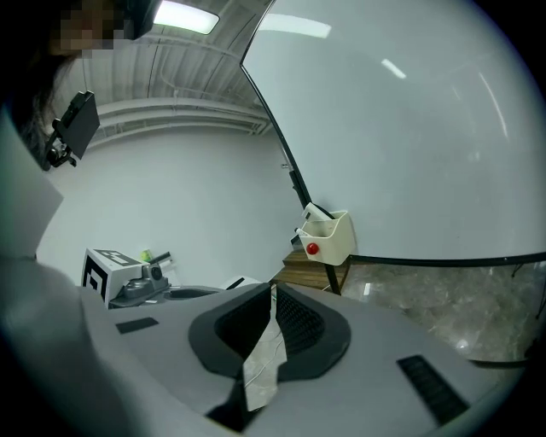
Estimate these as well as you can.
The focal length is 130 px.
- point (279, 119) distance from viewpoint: 360 mm
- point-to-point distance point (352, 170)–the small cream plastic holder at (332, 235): 157 mm
